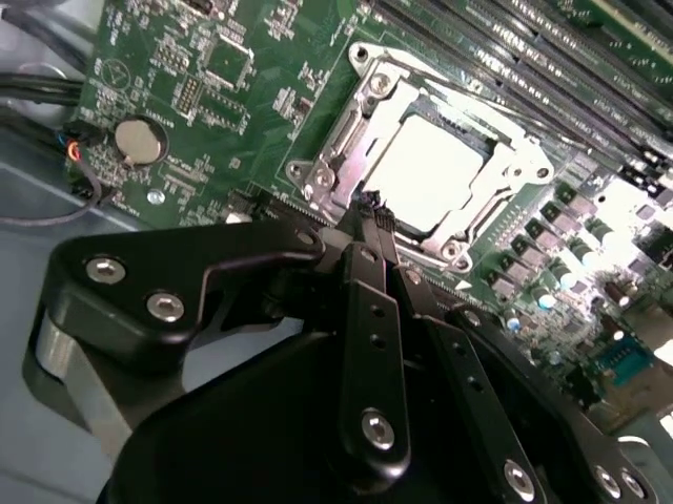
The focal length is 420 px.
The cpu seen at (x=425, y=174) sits 17.9 centimeters from the camera.
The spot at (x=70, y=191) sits 19.3 centimeters from the camera.
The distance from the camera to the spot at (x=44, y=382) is 7.7 centimeters.
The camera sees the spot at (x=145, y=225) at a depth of 20.8 centimeters.
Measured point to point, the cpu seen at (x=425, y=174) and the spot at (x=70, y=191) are 16.3 centimeters apart.
